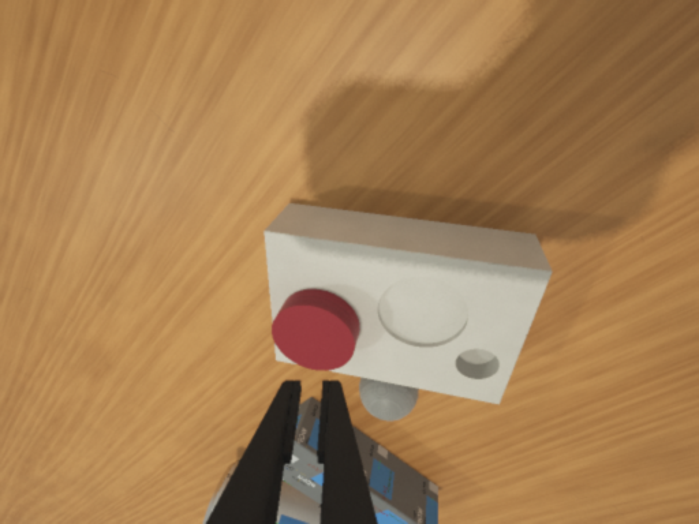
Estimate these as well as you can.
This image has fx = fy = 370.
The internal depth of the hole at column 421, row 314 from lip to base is 0.3 cm.
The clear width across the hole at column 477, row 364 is 2.3 cm.
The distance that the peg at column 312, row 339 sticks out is 1.4 cm.
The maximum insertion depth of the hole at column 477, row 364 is 1.1 cm.
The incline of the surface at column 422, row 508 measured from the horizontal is 90 degrees.
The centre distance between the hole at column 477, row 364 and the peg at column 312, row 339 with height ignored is 8.8 cm.
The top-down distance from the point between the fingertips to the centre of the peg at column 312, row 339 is 5.4 cm.
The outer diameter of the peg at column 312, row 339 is 4.6 cm.
